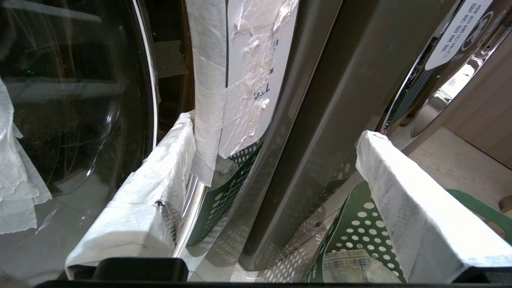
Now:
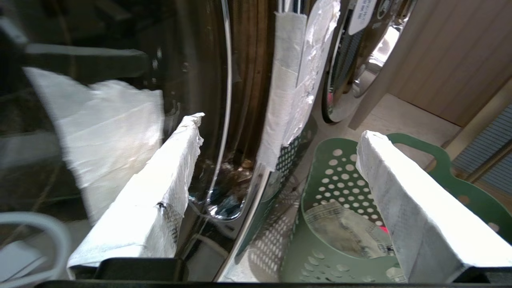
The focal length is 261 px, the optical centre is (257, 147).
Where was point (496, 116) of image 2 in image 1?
out of view
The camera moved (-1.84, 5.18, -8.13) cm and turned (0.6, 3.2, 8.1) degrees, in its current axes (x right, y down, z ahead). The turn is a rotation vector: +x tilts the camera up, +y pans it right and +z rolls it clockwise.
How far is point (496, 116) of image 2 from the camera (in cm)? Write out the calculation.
Match in image 1: out of view, so can't triangulate
Estimated depth ≈ 71.7 cm
